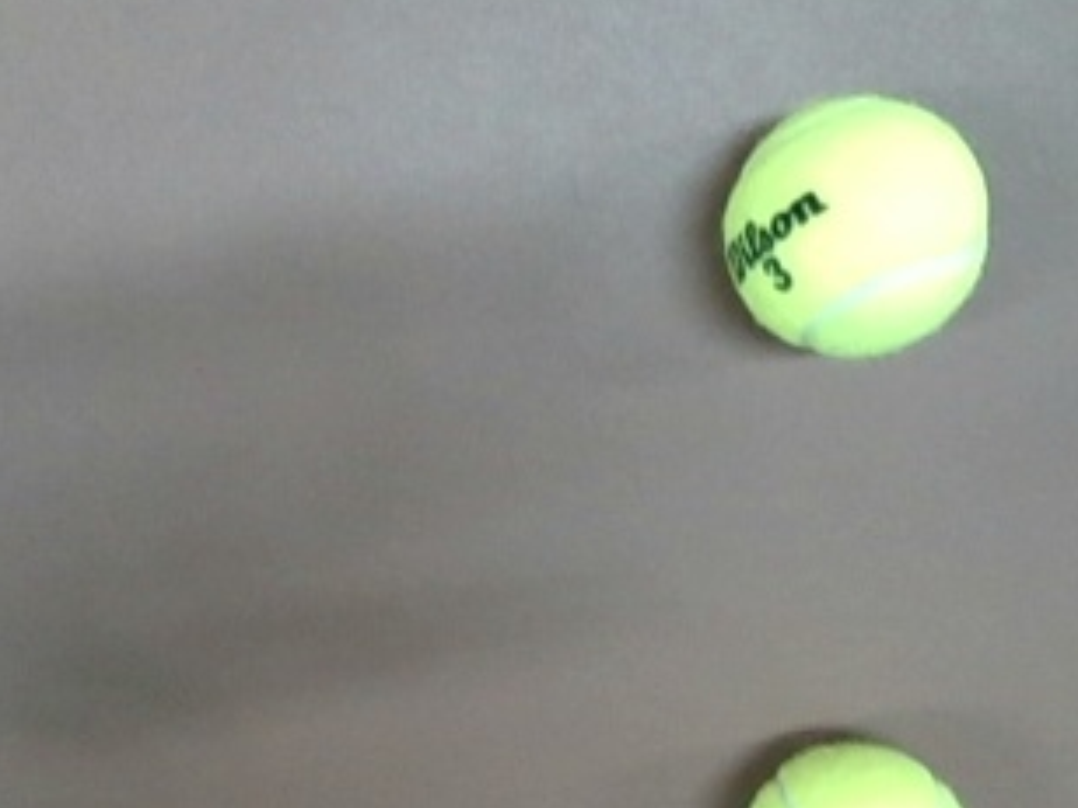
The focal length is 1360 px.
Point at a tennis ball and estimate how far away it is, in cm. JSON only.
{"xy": [862, 201], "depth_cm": 33.5}
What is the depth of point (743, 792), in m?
0.444
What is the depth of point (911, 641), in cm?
43.0
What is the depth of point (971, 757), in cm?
44.0
